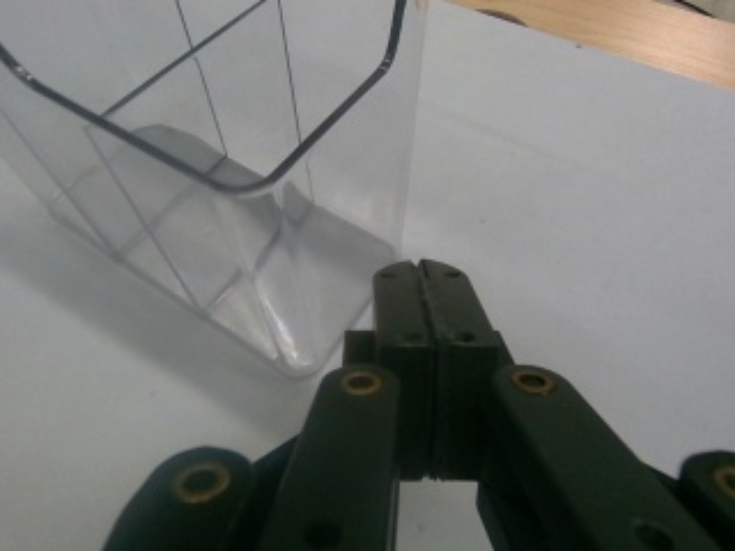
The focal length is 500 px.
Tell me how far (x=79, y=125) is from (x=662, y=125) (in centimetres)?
22.2

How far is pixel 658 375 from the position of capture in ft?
0.511

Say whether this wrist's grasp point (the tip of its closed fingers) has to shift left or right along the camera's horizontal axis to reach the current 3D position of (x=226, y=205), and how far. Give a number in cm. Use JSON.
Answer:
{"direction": "left", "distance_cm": 3.4}

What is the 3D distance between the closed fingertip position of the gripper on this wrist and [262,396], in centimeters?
6.6

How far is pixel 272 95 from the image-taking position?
0.742 ft

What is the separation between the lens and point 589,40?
277 mm

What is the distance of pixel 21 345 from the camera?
16.3 cm

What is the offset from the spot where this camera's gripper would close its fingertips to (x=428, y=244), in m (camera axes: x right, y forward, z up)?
(0.013, 0.070, 0.018)

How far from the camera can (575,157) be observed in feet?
0.672

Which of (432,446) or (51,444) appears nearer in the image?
(432,446)

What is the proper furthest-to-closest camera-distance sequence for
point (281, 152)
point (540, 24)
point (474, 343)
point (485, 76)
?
point (540, 24)
point (485, 76)
point (281, 152)
point (474, 343)

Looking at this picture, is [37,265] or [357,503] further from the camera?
[37,265]

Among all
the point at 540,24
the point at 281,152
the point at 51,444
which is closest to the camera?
the point at 51,444

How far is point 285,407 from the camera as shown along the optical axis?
151mm

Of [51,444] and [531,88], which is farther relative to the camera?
[531,88]

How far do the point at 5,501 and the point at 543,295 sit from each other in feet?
0.568

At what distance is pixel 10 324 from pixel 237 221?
0.127 meters

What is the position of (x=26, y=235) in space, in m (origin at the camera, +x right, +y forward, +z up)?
(-0.127, 0.186, 0.015)

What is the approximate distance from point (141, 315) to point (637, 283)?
0.171 meters

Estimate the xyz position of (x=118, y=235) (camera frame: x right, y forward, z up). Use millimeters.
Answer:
(-75, 150, 12)

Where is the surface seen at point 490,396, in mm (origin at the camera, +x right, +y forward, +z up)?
(18, 72, -17)

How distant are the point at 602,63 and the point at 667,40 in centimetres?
7.2

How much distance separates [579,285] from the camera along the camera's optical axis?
17.3 cm

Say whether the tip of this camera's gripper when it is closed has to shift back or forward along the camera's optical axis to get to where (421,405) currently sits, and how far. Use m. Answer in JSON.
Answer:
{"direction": "back", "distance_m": 0.033}

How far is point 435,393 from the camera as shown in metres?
0.079

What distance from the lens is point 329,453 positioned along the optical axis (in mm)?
58

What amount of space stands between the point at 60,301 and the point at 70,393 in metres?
0.035
